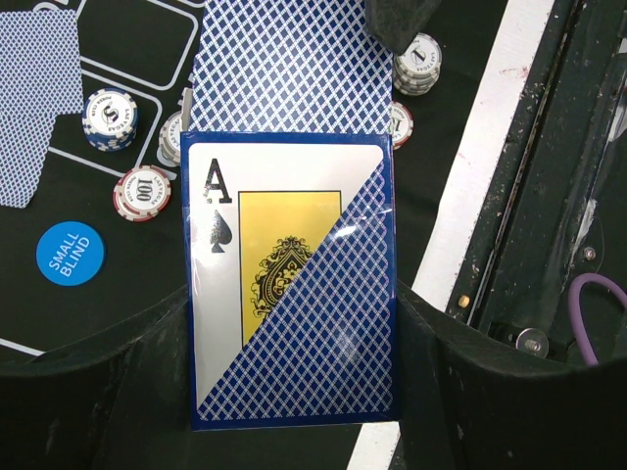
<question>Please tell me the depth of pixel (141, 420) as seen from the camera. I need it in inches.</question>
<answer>roughly 3.3 in</answer>
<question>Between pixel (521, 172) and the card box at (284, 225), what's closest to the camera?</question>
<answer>the card box at (284, 225)</answer>
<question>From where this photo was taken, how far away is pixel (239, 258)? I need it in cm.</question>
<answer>roughly 11.4 cm</answer>
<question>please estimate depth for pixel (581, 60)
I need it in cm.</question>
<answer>roughly 35.8 cm</answer>
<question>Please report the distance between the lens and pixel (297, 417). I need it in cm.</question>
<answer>roughly 11.7 cm</answer>
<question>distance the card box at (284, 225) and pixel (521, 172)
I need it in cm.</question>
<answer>roughly 30.8 cm</answer>
